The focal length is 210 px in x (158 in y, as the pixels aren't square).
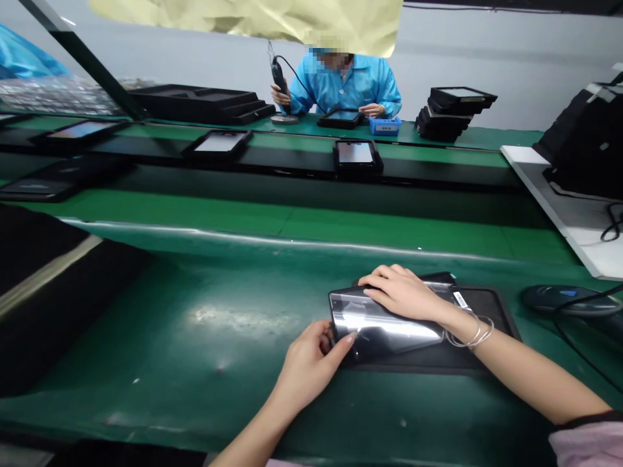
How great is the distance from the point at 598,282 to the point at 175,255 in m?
0.809

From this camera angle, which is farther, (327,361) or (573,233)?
(573,233)

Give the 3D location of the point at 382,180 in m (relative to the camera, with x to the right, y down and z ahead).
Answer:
(0.212, -0.211, 0.587)

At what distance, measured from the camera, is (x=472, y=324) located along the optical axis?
0.676ft

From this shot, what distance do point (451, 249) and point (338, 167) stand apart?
45.7cm

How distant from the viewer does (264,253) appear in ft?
1.452

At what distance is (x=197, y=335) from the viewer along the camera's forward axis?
1.205ft

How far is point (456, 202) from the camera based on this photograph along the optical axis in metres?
0.479

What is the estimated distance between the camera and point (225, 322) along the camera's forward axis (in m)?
0.367

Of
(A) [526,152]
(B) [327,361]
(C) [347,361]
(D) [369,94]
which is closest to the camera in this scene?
(B) [327,361]

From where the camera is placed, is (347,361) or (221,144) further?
(221,144)

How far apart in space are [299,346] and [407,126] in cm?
115.1

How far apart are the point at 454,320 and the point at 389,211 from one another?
35.1 cm

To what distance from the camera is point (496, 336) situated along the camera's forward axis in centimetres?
19.6

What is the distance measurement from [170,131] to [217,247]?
0.802 meters

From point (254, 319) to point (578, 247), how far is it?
65.8 cm

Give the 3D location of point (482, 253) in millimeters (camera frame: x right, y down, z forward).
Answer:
(351, 55, 352)

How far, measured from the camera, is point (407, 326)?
270 millimetres

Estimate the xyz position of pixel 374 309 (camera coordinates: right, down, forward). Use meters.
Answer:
(0.094, 0.150, 0.295)

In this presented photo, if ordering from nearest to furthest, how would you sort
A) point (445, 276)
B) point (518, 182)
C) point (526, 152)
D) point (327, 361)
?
point (327, 361)
point (445, 276)
point (518, 182)
point (526, 152)

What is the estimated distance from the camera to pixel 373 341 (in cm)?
27.4

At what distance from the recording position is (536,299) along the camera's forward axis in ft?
0.815
